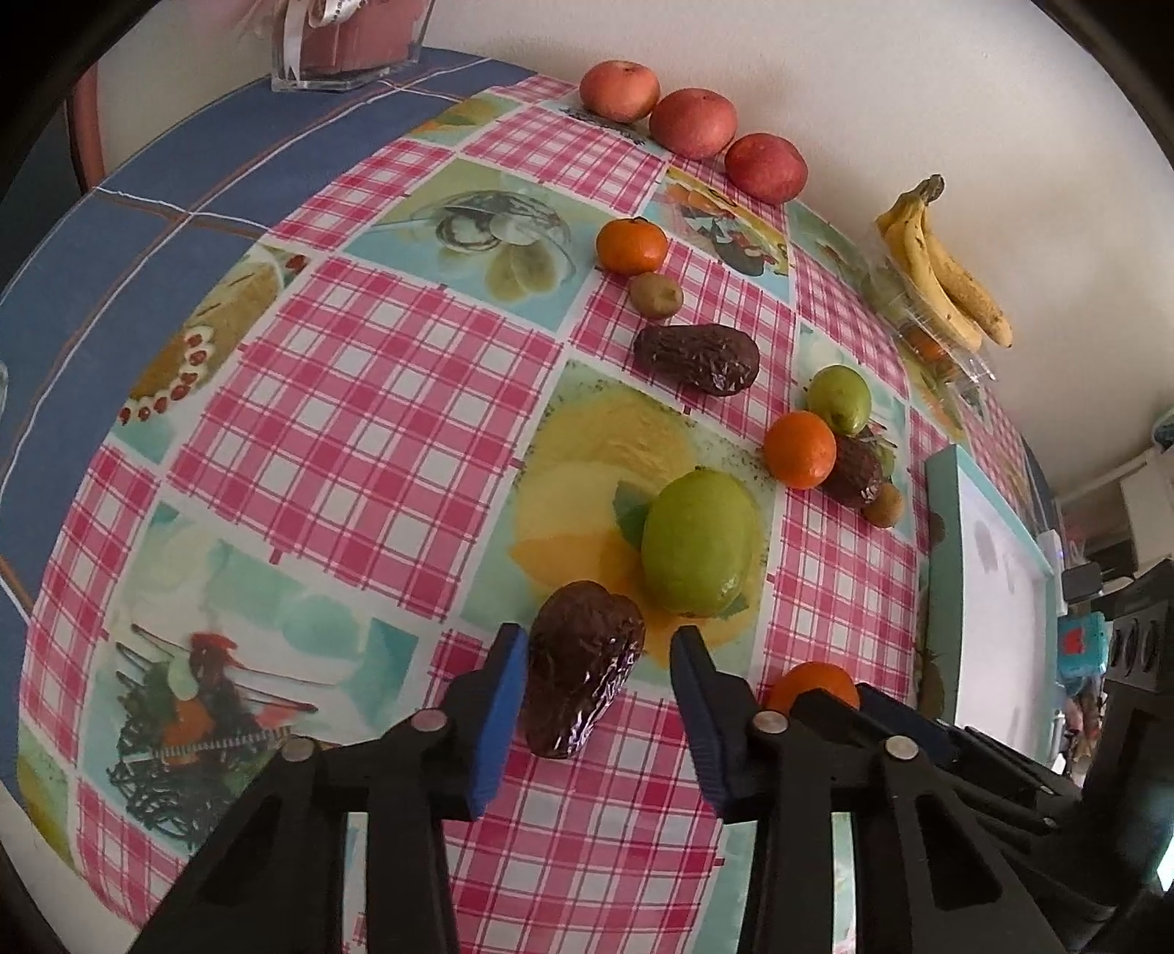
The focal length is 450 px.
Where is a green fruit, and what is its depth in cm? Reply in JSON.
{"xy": [703, 528], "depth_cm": 14.1}
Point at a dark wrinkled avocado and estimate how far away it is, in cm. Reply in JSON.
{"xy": [585, 634], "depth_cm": 12.4}
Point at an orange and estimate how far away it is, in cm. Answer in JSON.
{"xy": [800, 445], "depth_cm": 18.3}
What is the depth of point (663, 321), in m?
0.213
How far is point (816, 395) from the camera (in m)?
0.216
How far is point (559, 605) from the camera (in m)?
0.128
